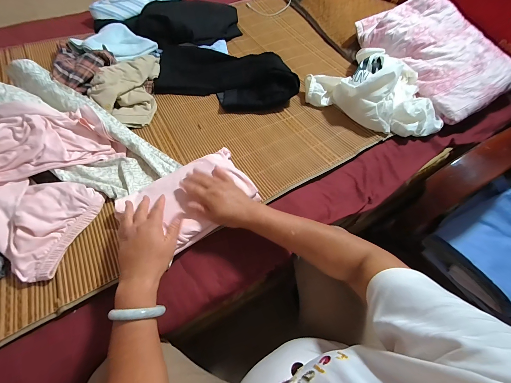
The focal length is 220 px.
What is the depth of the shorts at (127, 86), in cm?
66.3
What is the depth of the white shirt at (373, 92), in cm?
66.7
